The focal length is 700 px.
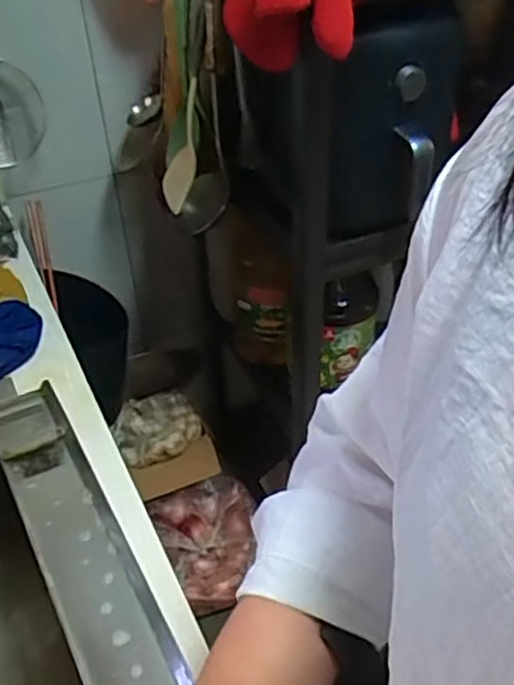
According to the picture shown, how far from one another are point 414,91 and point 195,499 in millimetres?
1006

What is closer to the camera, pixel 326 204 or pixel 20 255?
pixel 326 204

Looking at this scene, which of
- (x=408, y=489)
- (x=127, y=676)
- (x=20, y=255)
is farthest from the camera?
(x=20, y=255)

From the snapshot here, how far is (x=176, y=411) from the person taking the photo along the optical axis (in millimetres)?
1596

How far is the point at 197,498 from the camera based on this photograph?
5.195 feet

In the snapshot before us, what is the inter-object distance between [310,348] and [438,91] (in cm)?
44.6

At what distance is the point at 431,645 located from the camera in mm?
259

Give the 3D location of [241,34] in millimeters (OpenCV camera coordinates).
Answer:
(-16, -373, 867)

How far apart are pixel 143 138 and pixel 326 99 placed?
1.379 feet

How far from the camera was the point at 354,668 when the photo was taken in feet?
1.31

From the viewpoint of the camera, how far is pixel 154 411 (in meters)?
1.59

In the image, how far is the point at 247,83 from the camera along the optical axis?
3.345ft

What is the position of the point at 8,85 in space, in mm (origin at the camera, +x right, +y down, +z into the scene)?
(-389, -404, 1156)

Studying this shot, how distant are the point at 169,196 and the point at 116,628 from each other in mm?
711

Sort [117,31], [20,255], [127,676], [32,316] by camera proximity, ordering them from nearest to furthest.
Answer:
[127,676], [32,316], [20,255], [117,31]

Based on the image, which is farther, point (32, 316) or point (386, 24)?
point (32, 316)

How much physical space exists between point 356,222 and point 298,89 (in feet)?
0.76

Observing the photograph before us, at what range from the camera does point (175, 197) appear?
116.3 centimetres

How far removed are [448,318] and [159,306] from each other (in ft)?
4.83

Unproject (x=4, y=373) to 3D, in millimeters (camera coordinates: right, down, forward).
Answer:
(-318, 41, 915)

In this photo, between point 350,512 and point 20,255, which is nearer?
point 350,512

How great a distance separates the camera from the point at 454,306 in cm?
28.2

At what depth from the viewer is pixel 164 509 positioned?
1.56 meters
